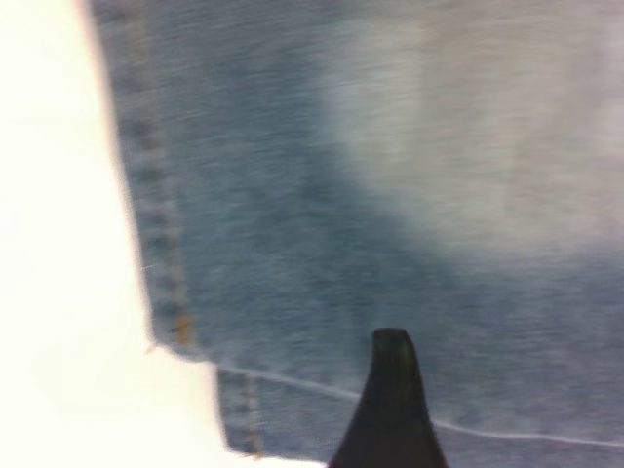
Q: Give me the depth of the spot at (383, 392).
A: The depth of the spot at (383, 392) is 0.098m.
